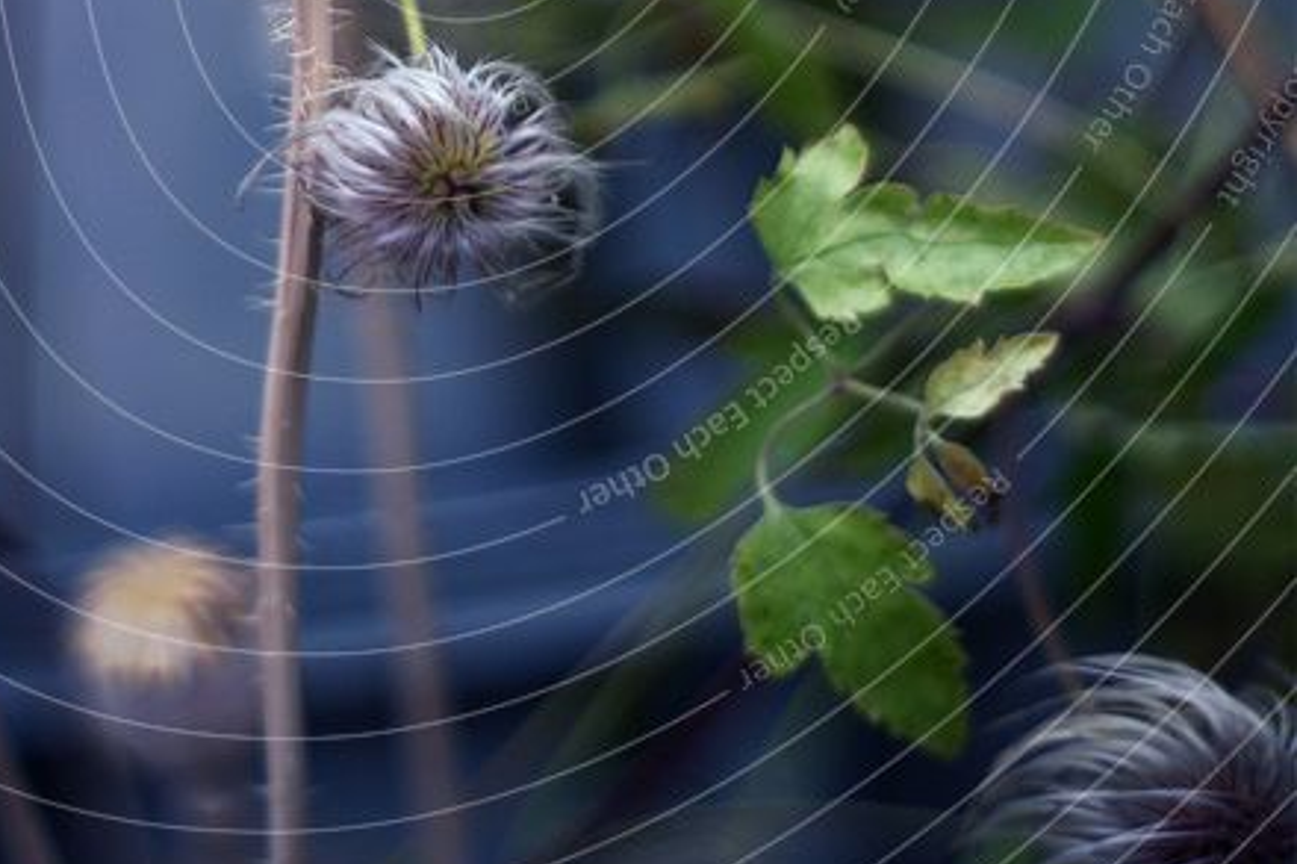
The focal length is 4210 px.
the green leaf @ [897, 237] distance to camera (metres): 0.48
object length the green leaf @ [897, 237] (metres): 0.04
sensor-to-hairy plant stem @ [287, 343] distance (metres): 0.49
